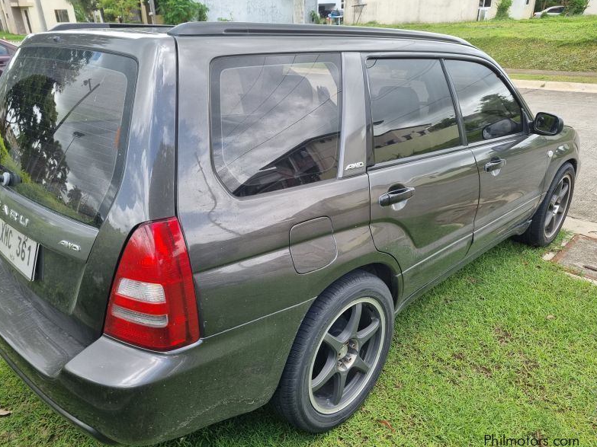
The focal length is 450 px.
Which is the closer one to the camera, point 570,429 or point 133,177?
point 133,177

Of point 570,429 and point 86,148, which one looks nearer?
point 86,148

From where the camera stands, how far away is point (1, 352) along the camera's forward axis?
6.04 feet

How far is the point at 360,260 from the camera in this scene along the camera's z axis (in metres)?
2.01

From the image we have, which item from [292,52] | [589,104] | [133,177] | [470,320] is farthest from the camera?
[589,104]

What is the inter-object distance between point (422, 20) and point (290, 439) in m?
36.4

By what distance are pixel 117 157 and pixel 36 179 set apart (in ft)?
1.71

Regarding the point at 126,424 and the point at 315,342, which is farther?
the point at 315,342

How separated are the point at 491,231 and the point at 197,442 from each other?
2.25 m

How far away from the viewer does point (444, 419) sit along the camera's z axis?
221cm

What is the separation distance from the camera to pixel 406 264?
2.36m

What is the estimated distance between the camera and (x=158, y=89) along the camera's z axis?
4.79 feet

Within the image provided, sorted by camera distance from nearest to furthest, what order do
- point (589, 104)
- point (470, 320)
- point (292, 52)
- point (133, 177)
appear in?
1. point (133, 177)
2. point (292, 52)
3. point (470, 320)
4. point (589, 104)

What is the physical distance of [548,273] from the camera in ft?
11.5

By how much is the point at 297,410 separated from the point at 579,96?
1270 centimetres

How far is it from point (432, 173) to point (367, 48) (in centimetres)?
71

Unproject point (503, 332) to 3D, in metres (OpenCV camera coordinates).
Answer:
(1.29, 0.69, 2.86)

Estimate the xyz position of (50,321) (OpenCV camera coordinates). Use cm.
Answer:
(-95, 38, 174)

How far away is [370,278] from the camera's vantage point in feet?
6.98

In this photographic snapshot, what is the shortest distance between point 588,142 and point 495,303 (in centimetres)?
554

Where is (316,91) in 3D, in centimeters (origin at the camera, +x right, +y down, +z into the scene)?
(7, -56, 192)

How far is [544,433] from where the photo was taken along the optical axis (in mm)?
2153

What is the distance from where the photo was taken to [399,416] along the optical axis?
223 centimetres
